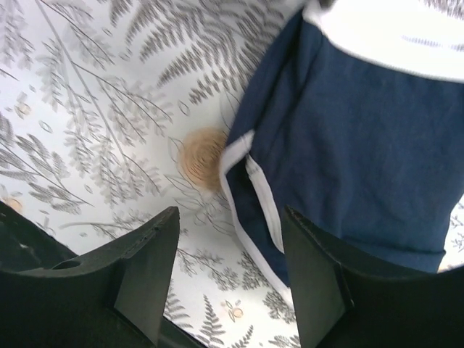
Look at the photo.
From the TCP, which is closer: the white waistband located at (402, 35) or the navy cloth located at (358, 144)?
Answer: navy cloth
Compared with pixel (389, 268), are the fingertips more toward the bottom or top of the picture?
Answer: top
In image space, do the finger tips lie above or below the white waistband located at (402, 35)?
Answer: below
